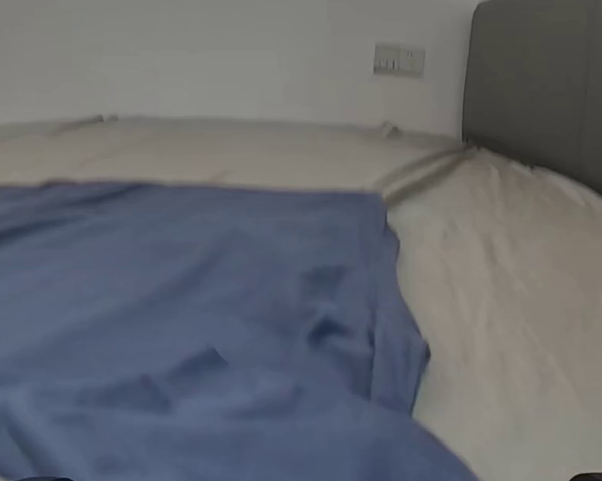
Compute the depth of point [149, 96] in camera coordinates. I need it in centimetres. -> It's 143.2 centimetres away.
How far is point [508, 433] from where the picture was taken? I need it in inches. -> Around 7.7 inches.
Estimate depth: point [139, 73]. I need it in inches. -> Its depth is about 55.1 inches.
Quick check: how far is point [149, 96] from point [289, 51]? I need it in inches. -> Around 20.0 inches, point to point.
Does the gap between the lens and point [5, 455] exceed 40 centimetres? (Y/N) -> N
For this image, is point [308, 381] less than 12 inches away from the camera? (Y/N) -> Y
